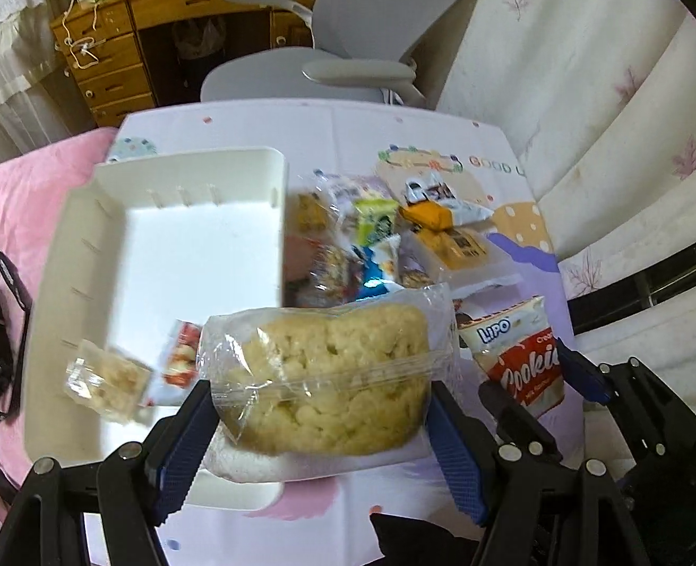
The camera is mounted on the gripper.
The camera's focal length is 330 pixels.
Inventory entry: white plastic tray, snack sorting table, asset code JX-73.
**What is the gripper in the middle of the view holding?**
A clear-wrapped, pale yellow baked item

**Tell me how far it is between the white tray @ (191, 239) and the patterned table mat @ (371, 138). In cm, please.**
28.6

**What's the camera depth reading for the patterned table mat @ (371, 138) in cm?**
44.3

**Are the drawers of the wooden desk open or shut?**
The drawers of the wooden desk are shut.

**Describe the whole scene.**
A table with a colourful printed cover holds a white plastic tray and a pile of packaged snacks. Black robot grippers reach in from the bottom of the view. Behind the table are a grey chair and a wooden desk, with pale curtains on the right and pink fabric on the left.

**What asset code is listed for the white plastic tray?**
JX-73

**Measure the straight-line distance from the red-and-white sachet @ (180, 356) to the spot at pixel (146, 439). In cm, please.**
19.1

